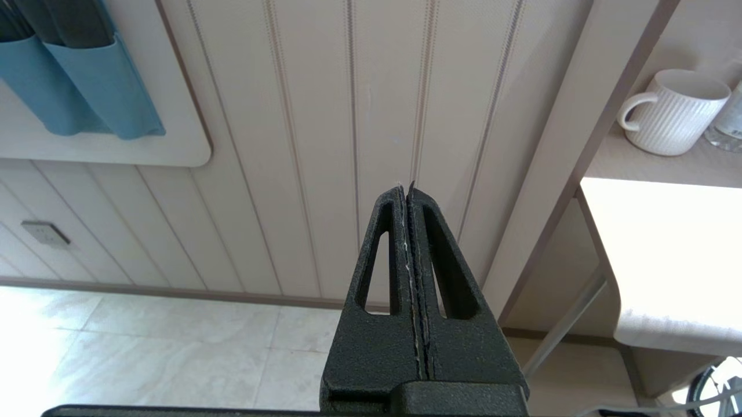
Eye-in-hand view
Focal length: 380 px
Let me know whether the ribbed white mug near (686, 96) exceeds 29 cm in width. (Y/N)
N
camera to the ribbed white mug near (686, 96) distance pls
0.502 m
